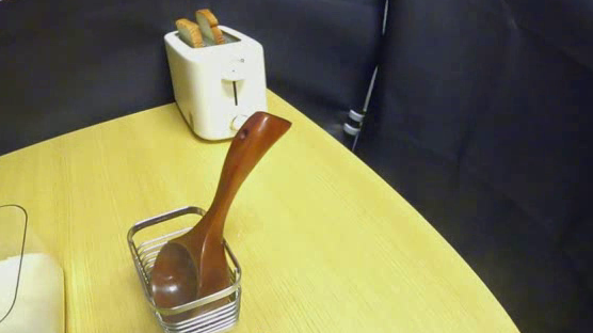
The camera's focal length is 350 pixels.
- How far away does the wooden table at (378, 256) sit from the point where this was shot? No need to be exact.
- 39 centimeters
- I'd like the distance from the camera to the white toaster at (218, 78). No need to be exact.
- 48 centimeters
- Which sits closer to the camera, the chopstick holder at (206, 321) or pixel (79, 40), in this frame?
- The chopstick holder at (206, 321)
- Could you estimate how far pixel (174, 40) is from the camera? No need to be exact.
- 55 centimeters
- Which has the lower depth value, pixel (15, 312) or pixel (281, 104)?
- Pixel (15, 312)
